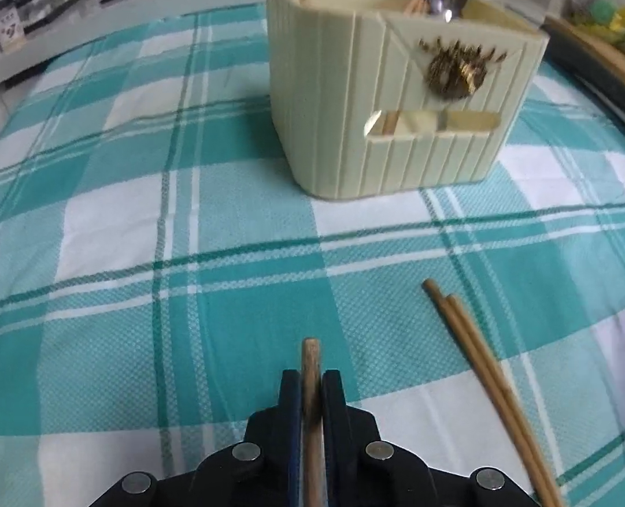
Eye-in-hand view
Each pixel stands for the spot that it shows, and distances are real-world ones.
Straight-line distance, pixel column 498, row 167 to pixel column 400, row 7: 154 millimeters.
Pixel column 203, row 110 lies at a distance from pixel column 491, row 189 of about 251 millimeters.
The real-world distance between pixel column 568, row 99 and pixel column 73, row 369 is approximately 615 millimeters.
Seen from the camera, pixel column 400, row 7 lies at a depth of 231 millimeters.
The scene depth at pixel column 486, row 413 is 152 millimeters.
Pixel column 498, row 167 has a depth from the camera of 265 millimeters.
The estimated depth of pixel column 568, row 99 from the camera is 378 millimeters.
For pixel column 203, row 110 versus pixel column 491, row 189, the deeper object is pixel column 203, row 110.
